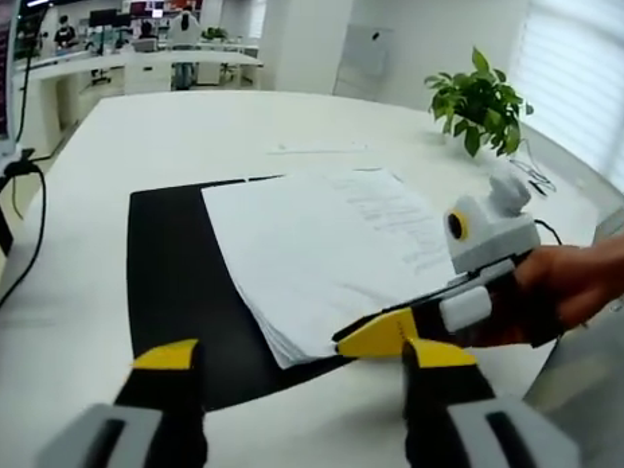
The potted plant seen at (482,109) lies at a distance from the spot at pixel (439,57) of about 223 centimetres.
The range from the camera to the potted plant seen at (482,109) is 74 centimetres.
The estimated depth of the spot at pixel (439,57) from the camera is 230 centimetres.
Measured in 3D, the distance from the spot at pixel (214,440) to the spot at pixel (397,114) is 130 centimetres.
Comparing the spot at pixel (214,440) and the spot at pixel (405,217), the smaller distance from the camera belongs to the spot at pixel (214,440).
